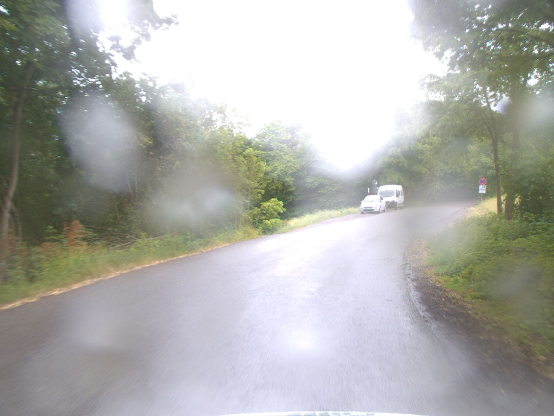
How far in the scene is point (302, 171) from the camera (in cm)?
7938

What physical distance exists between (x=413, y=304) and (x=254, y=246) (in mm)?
9615

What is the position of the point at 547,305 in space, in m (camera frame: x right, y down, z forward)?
(3.93, 1.35, 7.95)

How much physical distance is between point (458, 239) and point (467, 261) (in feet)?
13.7

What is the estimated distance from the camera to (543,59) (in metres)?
10.2

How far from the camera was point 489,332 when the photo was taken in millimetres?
7216

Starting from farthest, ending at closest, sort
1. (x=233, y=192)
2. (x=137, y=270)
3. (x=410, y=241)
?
1. (x=233, y=192)
2. (x=410, y=241)
3. (x=137, y=270)

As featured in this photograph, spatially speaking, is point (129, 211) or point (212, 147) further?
point (212, 147)

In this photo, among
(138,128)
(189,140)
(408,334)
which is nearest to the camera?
(408,334)

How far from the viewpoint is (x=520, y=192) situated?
14502 mm

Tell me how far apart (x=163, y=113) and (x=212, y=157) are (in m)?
3.86

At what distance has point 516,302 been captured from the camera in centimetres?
905

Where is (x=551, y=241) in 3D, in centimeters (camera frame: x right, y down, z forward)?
(595, 70, 1189)

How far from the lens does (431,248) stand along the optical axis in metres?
18.2

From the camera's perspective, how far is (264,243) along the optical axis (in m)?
19.3

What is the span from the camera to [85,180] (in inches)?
1112

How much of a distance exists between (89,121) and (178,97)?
6.77m

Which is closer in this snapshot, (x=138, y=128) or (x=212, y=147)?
(x=138, y=128)

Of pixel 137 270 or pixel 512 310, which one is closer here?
pixel 512 310

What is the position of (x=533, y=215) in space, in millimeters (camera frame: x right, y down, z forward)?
(6765, 181, 14470)

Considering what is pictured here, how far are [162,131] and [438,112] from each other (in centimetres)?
1206

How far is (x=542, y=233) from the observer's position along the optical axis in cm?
1211

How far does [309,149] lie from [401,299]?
2786 inches
